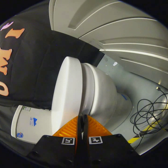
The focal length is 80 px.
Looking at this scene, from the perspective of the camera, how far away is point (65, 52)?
917 millimetres

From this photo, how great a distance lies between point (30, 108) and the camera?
1.657 feet

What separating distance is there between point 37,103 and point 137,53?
62.74 inches

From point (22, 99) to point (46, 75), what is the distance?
802 mm

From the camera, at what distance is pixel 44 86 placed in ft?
3.625

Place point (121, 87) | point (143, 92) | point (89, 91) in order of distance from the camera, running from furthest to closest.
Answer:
point (121, 87) → point (143, 92) → point (89, 91)

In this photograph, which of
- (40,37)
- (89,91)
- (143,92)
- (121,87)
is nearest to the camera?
(89,91)

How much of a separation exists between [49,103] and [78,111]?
4.644ft

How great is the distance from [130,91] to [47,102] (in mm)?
1393

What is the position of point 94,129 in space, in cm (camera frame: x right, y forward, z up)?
(1.7, 9.0, -7.6)

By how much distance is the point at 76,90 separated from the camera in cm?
13.8

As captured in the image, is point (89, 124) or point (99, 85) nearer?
point (89, 124)

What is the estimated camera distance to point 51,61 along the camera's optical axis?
919 millimetres

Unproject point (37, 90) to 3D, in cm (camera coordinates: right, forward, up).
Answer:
(-78.9, 108.9, -12.6)

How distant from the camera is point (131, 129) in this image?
0.271 m

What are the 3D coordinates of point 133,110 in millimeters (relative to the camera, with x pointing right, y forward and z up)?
(279, 328, -170)

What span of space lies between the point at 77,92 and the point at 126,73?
45.9 cm

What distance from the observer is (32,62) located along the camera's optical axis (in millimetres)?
817

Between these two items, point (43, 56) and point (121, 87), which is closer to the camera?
point (121, 87)

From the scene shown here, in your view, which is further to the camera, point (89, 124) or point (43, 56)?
point (43, 56)

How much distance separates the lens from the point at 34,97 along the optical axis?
1.137 meters

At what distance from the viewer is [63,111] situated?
128 mm

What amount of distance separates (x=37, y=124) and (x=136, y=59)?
0.683m
